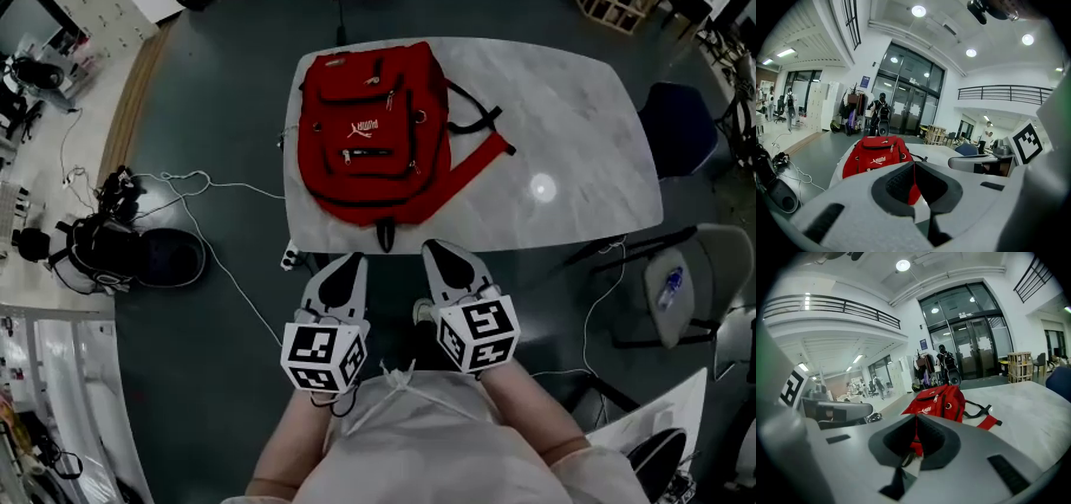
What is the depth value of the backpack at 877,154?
In camera coordinates, the backpack at 877,154 has a depth of 0.38 m.

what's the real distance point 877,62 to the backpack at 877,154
Straight-line distance, point 877,62 to the backpack at 877,154: 3.52 m.

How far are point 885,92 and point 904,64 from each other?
The estimated distance from point 904,64 to point 885,92 is 1.73 m.

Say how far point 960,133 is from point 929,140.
Straight-line distance, point 960,133 to point 929,140: 4.50 m.

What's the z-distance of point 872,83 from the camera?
In camera coordinates, point 872,83 has a depth of 2.41 m.

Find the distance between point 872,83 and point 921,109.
The distance separating point 872,83 and point 921,109 is roughly 2.54 m.

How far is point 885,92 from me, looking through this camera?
In this image, the depth of point 885,92 is roughly 3.00 m.

